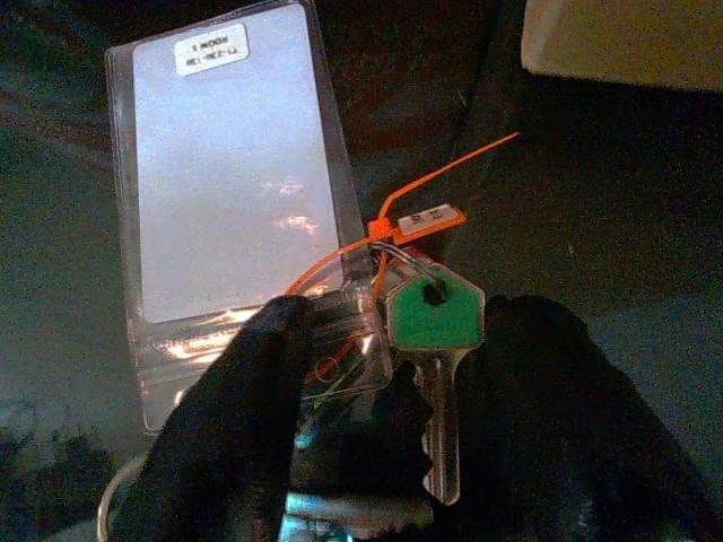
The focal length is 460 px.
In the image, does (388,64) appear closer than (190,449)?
No

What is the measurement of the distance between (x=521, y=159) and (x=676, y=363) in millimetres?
59

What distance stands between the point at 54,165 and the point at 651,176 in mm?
160

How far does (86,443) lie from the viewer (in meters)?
0.11

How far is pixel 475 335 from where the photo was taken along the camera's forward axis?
0.10m

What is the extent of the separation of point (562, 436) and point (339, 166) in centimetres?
7.9

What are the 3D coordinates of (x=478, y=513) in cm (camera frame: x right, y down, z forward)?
(2.5, 5.3, 9.7)

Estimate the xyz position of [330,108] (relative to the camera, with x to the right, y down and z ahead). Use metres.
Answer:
(-0.008, -0.041, 0.119)

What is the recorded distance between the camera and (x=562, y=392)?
0.07m

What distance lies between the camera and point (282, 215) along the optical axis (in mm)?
114

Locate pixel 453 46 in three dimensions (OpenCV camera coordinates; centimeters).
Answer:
(2.5, -5.9, 12.4)

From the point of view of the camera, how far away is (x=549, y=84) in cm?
11.7

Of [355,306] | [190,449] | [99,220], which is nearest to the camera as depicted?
[190,449]

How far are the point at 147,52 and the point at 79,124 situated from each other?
29 mm

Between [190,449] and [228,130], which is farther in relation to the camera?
[228,130]

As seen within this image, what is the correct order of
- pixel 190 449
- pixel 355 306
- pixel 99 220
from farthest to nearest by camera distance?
pixel 99 220
pixel 355 306
pixel 190 449

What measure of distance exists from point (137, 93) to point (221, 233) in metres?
0.05

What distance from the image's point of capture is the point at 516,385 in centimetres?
7.8

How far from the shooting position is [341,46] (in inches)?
5.08

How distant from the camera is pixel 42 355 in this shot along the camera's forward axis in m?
0.12

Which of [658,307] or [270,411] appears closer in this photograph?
[270,411]

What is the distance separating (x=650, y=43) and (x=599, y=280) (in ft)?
0.17

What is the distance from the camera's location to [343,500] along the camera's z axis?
0.341 ft
